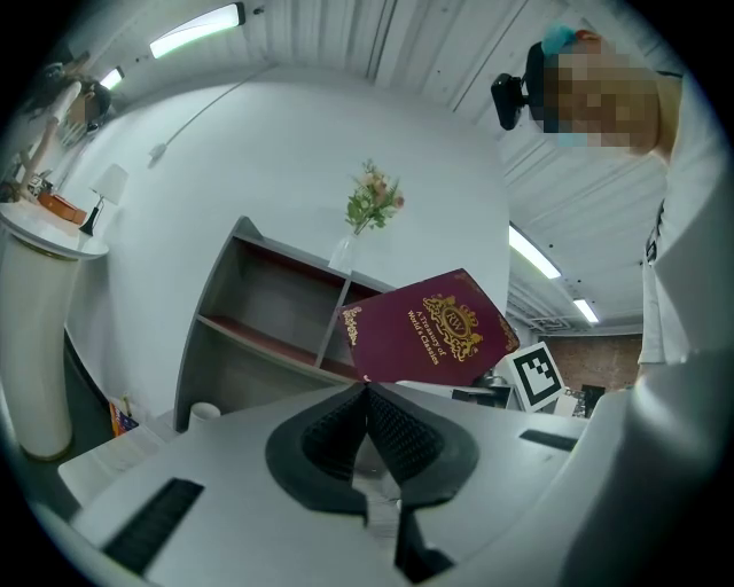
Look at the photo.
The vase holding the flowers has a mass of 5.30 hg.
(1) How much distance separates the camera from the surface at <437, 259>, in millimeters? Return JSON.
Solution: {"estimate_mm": 616}
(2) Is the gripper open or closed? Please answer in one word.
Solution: Closed
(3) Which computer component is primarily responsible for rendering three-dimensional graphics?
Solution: The graphics processing unit (GPU)
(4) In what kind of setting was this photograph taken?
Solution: Indoors, in a white-walled room
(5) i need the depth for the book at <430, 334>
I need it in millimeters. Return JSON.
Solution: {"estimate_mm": 209}
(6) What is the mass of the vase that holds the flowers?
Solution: 5.30 hg
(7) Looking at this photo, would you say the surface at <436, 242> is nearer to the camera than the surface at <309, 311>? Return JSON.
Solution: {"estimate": false}
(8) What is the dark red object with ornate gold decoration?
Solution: A book
